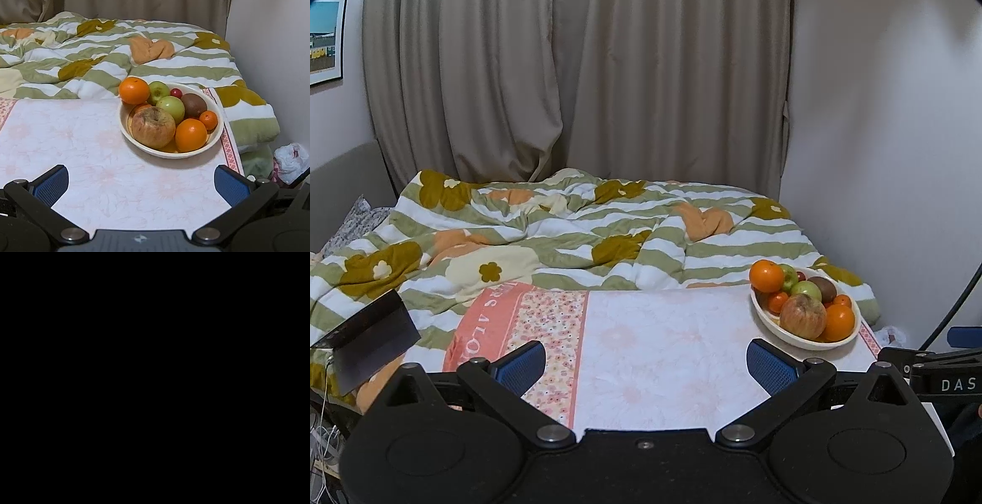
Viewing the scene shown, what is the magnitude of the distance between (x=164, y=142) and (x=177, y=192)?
82 millimetres

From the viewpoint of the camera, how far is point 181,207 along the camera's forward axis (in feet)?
1.09

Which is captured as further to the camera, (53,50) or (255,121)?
(53,50)

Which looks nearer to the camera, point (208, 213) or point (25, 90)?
point (208, 213)

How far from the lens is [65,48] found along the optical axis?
1.02 metres

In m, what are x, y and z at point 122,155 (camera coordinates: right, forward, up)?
(-0.055, 0.395, -0.050)

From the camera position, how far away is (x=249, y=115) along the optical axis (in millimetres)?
628

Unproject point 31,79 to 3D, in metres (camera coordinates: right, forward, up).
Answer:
(-0.493, 0.818, 0.186)

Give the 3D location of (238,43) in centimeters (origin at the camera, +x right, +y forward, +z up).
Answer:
(49.6, 122.4, 47.5)

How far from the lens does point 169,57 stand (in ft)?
3.30

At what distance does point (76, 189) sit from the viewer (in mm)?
338

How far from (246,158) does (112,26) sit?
3.282ft

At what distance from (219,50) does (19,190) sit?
113.2 cm

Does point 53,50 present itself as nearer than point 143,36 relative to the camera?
Yes

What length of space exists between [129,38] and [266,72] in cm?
68.1

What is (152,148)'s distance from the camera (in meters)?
0.37

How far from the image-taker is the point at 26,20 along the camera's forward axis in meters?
1.25

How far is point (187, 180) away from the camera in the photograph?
0.37 metres

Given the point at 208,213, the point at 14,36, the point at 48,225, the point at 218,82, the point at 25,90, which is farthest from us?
the point at 14,36

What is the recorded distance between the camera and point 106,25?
4.122 feet

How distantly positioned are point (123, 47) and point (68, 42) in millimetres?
368

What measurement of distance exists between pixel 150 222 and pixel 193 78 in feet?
2.25

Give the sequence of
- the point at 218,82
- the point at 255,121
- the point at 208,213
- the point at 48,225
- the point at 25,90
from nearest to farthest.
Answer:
the point at 48,225 < the point at 208,213 < the point at 255,121 < the point at 25,90 < the point at 218,82
